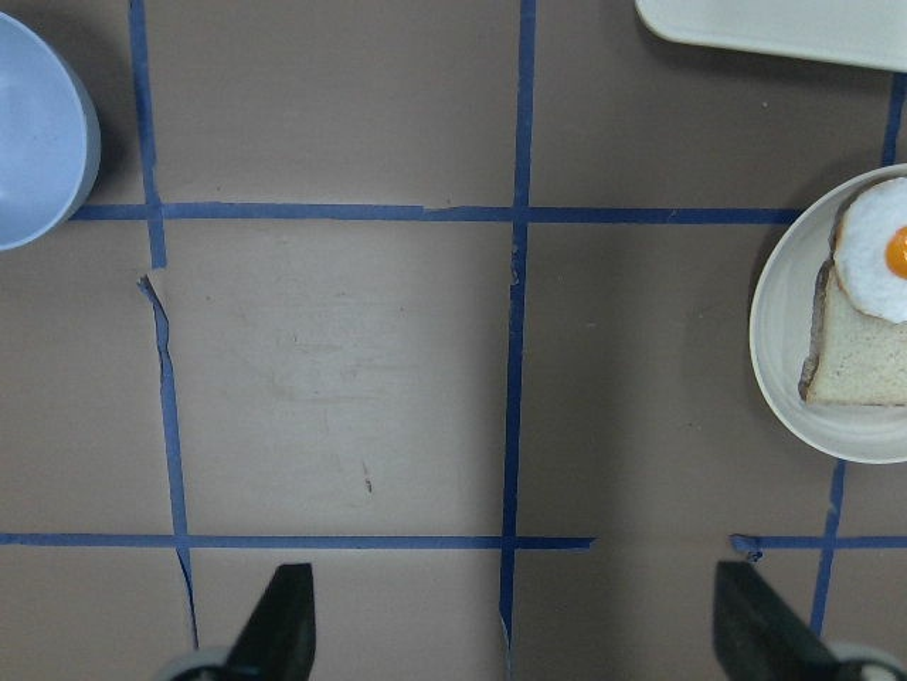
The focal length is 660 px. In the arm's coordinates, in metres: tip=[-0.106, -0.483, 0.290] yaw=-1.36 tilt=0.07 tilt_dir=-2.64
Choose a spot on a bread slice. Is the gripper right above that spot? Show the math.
Bread slice: pixel (855, 365)
Where the gripper would land: (469, 349)
Offset right in the image ≈ 0.259 m
Offset up in the image ≈ -0.014 m
Image right, in the arm's axes = (cos(yaw), sin(yaw)) = (cos(-1.36), sin(-1.36)) = (0.209, -0.978)
Image up, in the arm's axes = (-sin(yaw), cos(yaw)) = (0.978, 0.209)
Move = offset right · image right + offset up · image up = 0.259 · (0.209, -0.978) + (-0.014) · (0.978, 0.209) = (0.040, -0.256) m
Goal = tip + move = (-0.106, -0.483) + (0.040, -0.256) = (-0.066, -0.739) m
Distance to move = √(0.040² + (-0.256)²) = 0.259 m
Lined up (within 0.02 m)? 0.259 ≥ 0.02, so no
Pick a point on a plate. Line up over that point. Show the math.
Plate: pixel (855, 433)
Where the gripper would land: (469, 349)
Offset right in the image ≈ 0.269 m
Offset up in the image ≈ -0.065 m
Image right, in the arm's axes = (cos(yaw), sin(yaw)) = (cos(-1.36), sin(-1.36)) = (0.209, -0.978)
Image up, in the arm's axes = (-sin(yaw), cos(yaw)) = (0.978, 0.209)
Move = offset right · image right + offset up · image up = 0.269 · (0.209, -0.978) + (-0.065) · (0.978, 0.209) = (-0.007, -0.277) m
Goal = tip + move = (-0.106, -0.483) + (-0.007, -0.277) = (-0.113, -0.760) m
Distance to move = √((-0.007)² + (-0.277)²) = 0.277 m
Lined up already (within 0.02 m)? 0.277 ≥ 0.02, so no
